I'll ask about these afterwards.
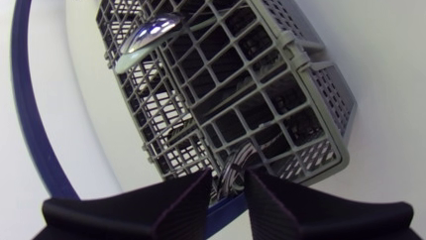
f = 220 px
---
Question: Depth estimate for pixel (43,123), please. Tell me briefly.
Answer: Close to 0.533 m.

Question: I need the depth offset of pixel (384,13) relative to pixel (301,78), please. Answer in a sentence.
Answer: Pixel (384,13) is farther by 0.044 m.

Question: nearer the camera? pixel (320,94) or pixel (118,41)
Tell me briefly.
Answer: Going with pixel (320,94).

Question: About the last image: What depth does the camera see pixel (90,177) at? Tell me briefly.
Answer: Estimated at 0.570 m.

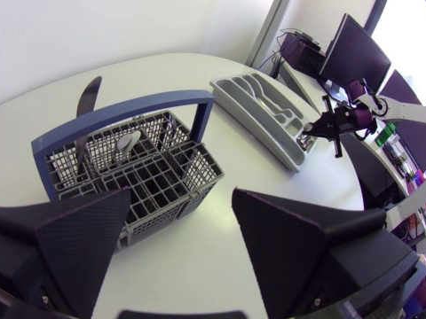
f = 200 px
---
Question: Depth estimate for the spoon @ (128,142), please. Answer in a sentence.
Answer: That's 0.217 m.

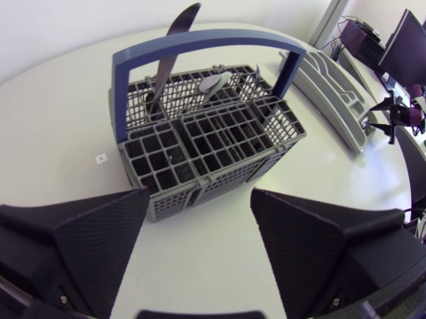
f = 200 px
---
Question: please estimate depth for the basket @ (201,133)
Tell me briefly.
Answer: Somewhere near 0.207 m.

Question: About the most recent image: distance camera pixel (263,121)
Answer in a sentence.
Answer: The depth is 0.244 m.

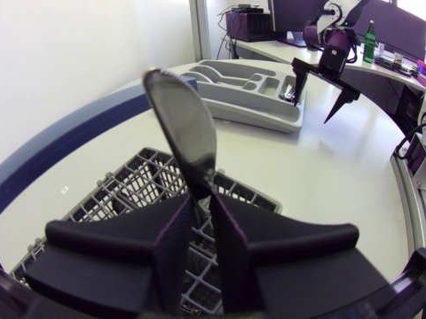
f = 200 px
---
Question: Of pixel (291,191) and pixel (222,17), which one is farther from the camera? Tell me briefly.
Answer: Farther: pixel (222,17)

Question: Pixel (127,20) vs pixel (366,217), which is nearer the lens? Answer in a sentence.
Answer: It looks like pixel (366,217) is nearer.

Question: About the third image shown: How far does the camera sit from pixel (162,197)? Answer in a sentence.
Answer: I'd say 0.167 m.

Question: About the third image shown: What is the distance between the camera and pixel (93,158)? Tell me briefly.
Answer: Around 0.281 m.

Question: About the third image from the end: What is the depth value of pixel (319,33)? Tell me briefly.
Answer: 1.545 m or so.

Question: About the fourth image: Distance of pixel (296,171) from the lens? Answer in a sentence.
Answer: It's about 0.323 m away.

